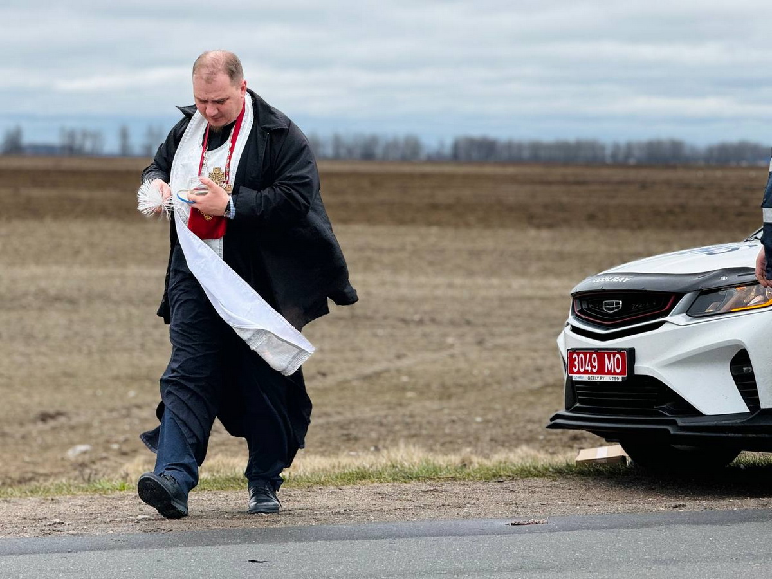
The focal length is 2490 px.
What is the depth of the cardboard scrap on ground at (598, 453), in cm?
1450.8
